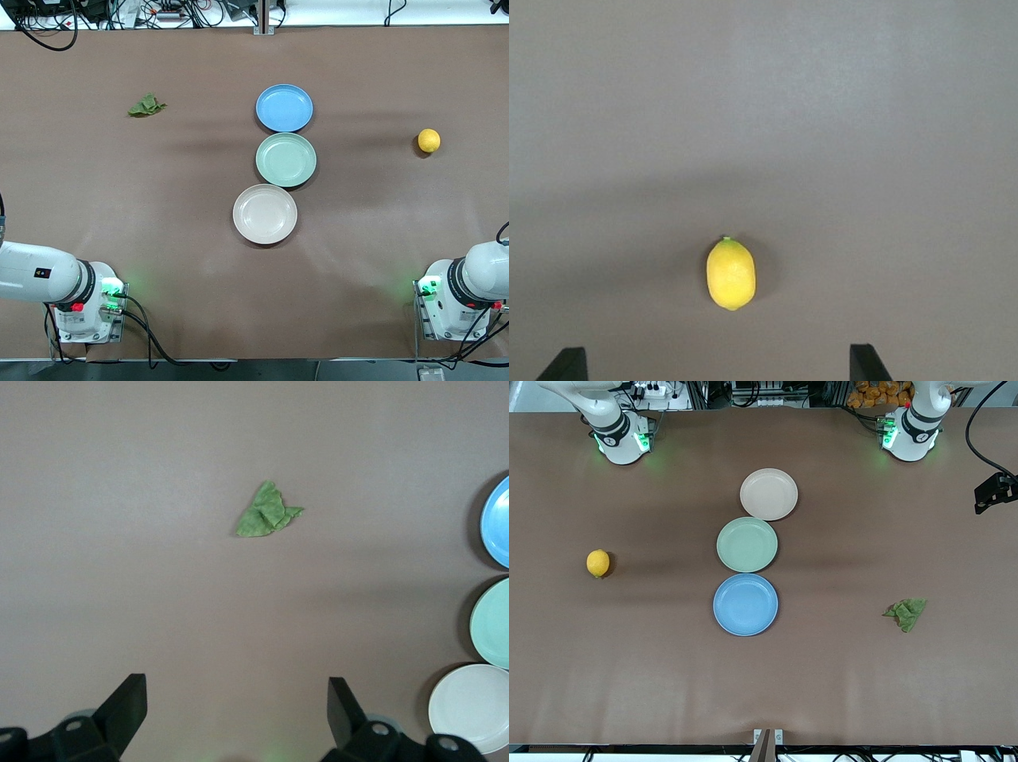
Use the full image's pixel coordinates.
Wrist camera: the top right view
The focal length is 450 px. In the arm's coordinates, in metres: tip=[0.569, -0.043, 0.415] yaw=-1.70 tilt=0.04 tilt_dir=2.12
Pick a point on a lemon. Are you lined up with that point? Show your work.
Lemon: at (733, 273)
Where the gripper would land: (748, 190)
Error right in the picture ≈ -0.018 m
Error up in the picture ≈ -0.093 m
Picture right, in the arm's axes = (cos(yaw), sin(yaw)) = (cos(-1.70), sin(-1.70)) = (-0.129, -0.992)
Picture up, in the arm's axes = (-sin(yaw), cos(yaw)) = (0.992, -0.129)
Move = error right × picture right + error up × picture up = -0.018 × (-0.129, -0.992) + (-0.093) × (0.992, -0.129) = (-0.090, 0.030) m
Target = tip + move = (0.569, -0.043) + (-0.090, 0.030) = (0.479, -0.013) m
Distance to move = √((-0.090)² + 0.030²) = 0.095 m
Lined up (within 0.02 m)? 0.095 ≥ 0.02, so no
